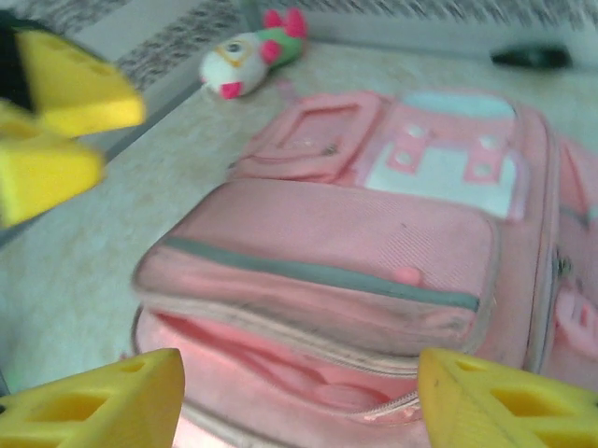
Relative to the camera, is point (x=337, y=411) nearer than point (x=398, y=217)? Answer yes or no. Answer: Yes.
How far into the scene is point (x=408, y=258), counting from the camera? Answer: 0.212 meters.
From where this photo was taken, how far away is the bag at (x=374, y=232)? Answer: 0.233 meters.
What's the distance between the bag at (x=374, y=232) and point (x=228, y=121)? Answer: 0.456 meters.
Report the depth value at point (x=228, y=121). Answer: 0.617 meters.
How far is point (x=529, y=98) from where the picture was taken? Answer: 0.457 meters.
